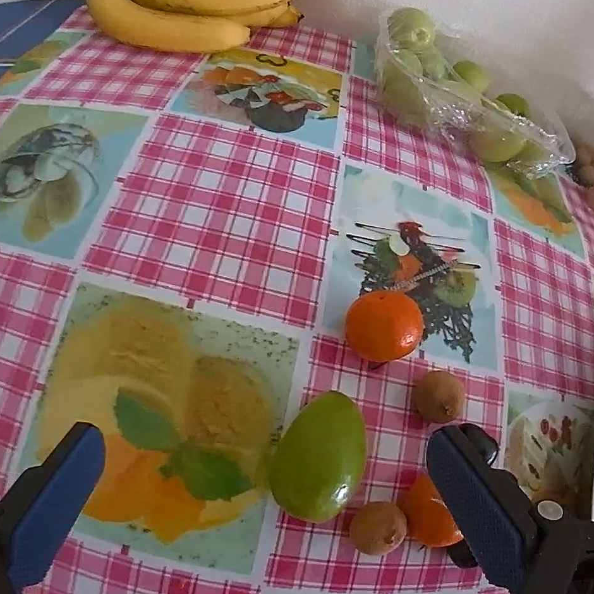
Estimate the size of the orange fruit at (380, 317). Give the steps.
Physical size: about 3.3 cm
Opposite edges: (374, 291), (392, 360)
Apparent size = sqrt((392 - 374)^2 + (360 - 291)^2) = 71 px
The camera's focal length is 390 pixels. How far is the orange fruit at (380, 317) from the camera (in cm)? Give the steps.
Distance from the camera = focal length * physical size / apparent size = 390 * 3.3 / 71 = 18.1 cm
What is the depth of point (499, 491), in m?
0.071
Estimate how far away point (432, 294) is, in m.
0.212
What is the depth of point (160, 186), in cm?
21.0
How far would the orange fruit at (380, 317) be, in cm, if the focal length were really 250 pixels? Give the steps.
Distance from the camera = focal length * physical size / apparent size = 250 * 3.3 / 71 = 11.6 cm
